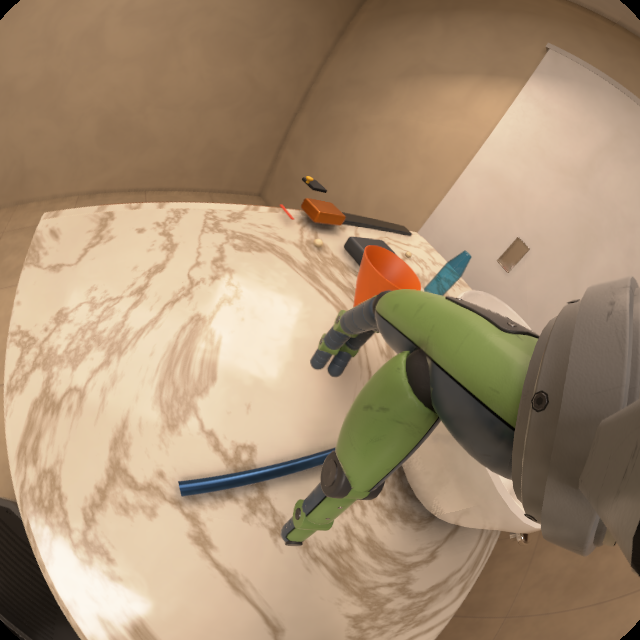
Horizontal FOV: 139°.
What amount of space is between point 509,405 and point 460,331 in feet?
0.089

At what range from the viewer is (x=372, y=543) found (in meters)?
0.198

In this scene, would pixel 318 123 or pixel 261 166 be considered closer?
pixel 318 123

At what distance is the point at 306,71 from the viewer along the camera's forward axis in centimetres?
151.4

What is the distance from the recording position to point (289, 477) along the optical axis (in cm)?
21.9

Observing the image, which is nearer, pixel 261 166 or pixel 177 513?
pixel 177 513

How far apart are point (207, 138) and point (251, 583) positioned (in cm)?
242.9

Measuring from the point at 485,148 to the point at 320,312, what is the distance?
122.8cm

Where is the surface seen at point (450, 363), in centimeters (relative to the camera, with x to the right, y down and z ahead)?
(3.5, 1.2, 6.4)

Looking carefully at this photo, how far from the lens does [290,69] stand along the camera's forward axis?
144.7 cm

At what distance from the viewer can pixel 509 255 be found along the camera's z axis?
0.943 meters

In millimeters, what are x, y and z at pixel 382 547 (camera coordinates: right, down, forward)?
(65, 236, 198)

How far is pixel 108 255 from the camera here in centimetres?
27.2

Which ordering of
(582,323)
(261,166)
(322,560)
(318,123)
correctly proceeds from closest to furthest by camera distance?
1. (582,323)
2. (322,560)
3. (318,123)
4. (261,166)

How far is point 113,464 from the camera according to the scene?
0.149m

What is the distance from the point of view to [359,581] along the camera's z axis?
16.4cm

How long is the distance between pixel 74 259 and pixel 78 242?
3.9cm

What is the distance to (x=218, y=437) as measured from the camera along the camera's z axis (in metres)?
0.214

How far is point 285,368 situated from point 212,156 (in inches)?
89.37

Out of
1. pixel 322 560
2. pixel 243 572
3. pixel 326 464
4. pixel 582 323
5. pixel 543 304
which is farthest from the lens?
pixel 543 304

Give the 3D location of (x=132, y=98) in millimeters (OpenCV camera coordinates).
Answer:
(-1302, -1538, 1033)

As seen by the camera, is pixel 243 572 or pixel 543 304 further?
pixel 543 304

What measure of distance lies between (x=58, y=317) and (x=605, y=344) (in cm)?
37.3
